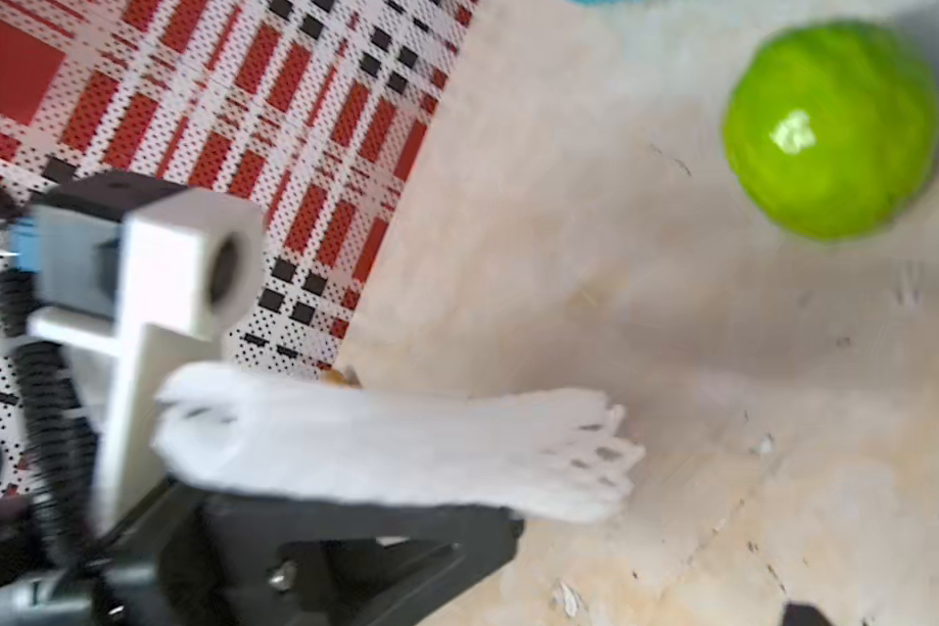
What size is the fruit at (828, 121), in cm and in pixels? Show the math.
True size ≈ 7.2 cm
Edges: (758, 50), (908, 201)
Apparent size = sqrt((908 - 758)^2 + (201 - 50)^2) = 213 px
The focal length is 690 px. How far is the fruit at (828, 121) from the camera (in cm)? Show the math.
Depth = focal length * true size / apparent size = 690 * 7.2 / 213 = 23.3 cm
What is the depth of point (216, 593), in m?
0.181
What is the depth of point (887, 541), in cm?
22.2
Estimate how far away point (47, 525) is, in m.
0.173
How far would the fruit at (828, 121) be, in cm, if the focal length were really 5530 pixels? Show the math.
Depth = focal length * true size / apparent size = 5530 * 7.2 / 213 = 186.9 cm
